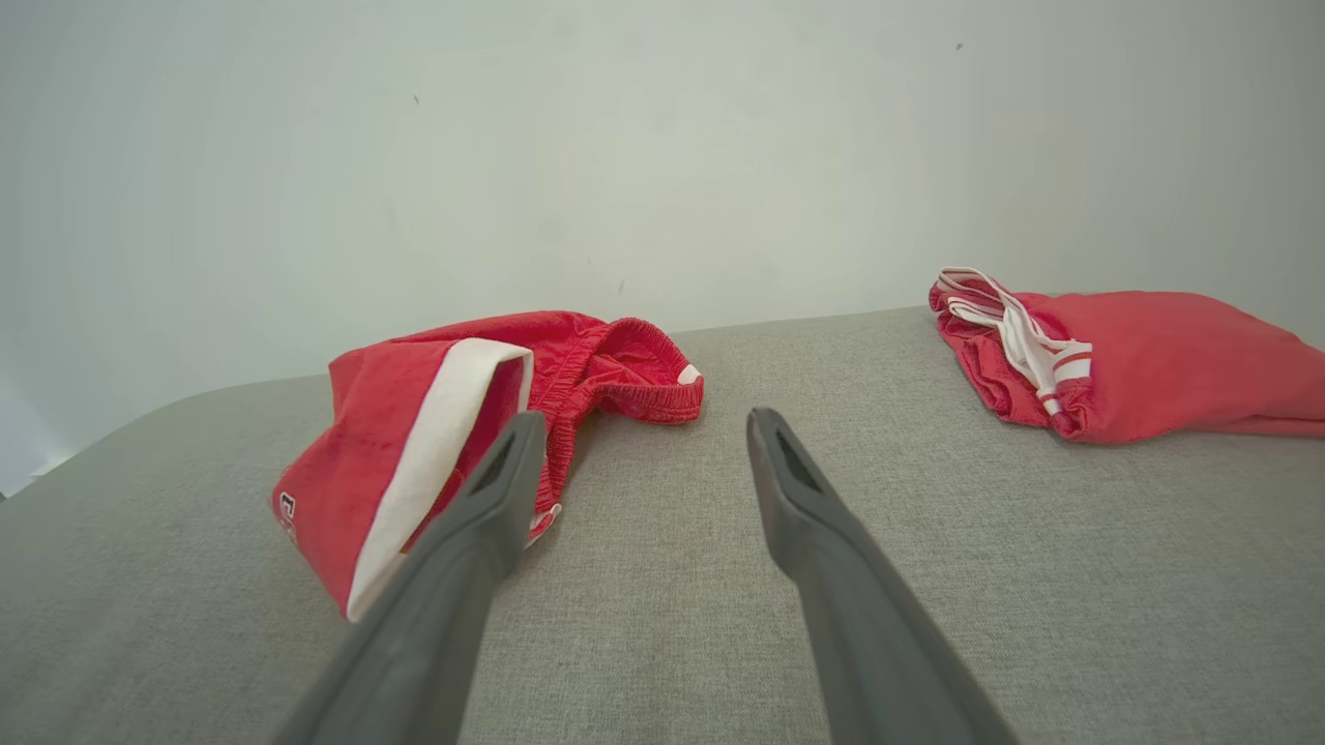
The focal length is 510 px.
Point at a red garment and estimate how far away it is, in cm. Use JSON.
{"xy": [435, 386], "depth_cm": 20.9}
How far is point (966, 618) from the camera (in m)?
0.186
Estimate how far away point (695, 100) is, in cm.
53.3
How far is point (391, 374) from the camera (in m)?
0.216
